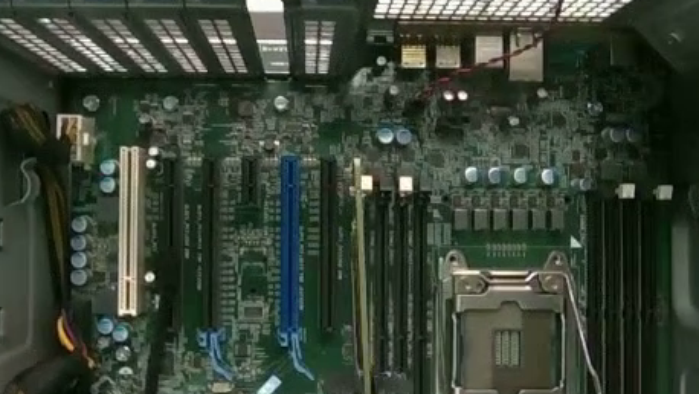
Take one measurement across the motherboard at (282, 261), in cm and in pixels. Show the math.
True size: about 28.0 cm
Edges: (72, 278), (597, 237)
Size in the image = sqrt((597 - 72)^2 + (278 - 237)^2) = 527 px
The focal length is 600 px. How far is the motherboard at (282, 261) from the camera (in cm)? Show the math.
Depth = focal length * true size / size in the image = 600 * 28.0 / 527 = 31.9 cm
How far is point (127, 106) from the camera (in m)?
0.322
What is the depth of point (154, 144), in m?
0.321
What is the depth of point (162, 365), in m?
0.319
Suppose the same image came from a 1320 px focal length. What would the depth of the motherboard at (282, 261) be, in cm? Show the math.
Depth = focal length * true size / size in the image = 1320 * 28.0 / 527 = 70.1 cm
